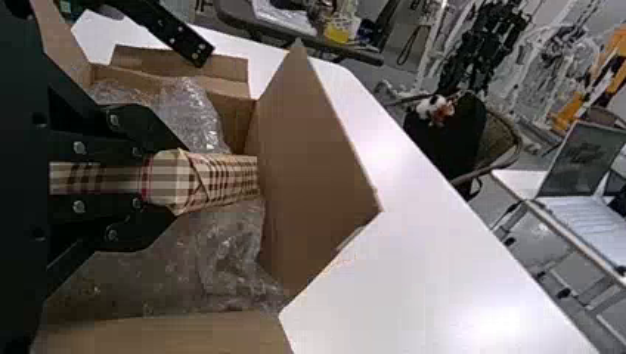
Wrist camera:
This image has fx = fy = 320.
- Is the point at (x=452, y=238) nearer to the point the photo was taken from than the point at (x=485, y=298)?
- nope
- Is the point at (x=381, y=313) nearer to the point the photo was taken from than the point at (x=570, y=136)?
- yep
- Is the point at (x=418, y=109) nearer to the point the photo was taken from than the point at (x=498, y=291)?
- nope
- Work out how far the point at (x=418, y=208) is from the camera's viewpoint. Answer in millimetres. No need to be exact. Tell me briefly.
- About 466 millimeters from the camera.
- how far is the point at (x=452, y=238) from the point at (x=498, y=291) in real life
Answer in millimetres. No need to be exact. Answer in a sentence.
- It comes to 83 millimeters.
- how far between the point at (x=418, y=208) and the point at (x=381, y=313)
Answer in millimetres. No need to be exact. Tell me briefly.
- Looks like 202 millimeters.
